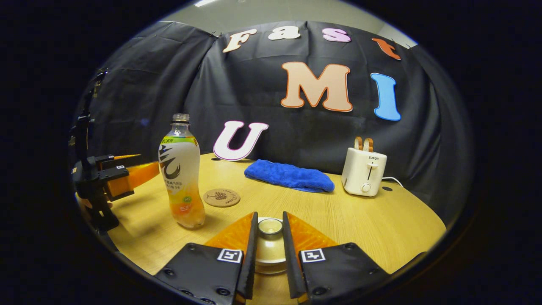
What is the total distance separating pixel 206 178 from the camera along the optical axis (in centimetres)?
45.9

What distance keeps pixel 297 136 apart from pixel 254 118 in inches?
10.97

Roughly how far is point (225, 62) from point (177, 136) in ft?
3.496

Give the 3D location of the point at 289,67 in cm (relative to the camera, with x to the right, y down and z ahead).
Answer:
(10.8, -58.6, 63.3)

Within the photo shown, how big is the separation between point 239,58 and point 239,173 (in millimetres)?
933

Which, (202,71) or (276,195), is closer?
(276,195)

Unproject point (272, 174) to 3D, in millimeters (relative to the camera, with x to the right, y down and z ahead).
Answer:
(5, 81, 507)

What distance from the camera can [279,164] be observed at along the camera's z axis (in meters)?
0.576

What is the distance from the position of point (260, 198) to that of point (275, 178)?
0.141 meters

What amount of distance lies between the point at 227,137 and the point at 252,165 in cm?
34.1

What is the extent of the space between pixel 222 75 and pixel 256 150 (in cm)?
70.6

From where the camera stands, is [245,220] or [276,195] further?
[276,195]

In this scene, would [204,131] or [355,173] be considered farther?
[204,131]

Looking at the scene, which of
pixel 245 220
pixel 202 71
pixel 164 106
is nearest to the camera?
pixel 245 220

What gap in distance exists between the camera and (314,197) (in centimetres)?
38.4

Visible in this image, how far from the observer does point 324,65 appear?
0.563m

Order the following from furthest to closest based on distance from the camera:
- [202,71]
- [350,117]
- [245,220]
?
[202,71]
[350,117]
[245,220]

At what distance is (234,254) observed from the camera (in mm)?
61

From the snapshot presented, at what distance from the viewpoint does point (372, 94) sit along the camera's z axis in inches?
19.25

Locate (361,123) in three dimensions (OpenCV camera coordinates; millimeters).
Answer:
(441, -182, 545)

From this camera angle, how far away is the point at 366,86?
1.621 feet

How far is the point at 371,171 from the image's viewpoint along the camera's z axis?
13.51 inches

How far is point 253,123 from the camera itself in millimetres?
778
